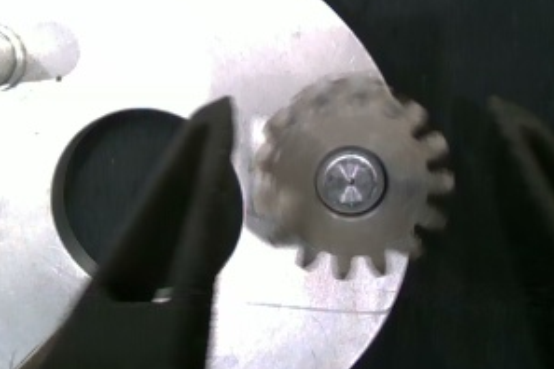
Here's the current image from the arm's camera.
Looking at the picture, what's the actual width of the carrier pin located at x=351, y=179 (mm)? Format: JSON
=> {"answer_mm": 13}
At what distance from the camera does the carrier pin located at x=351, y=179 appear (mm)? Format: JSON
=> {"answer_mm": 114}
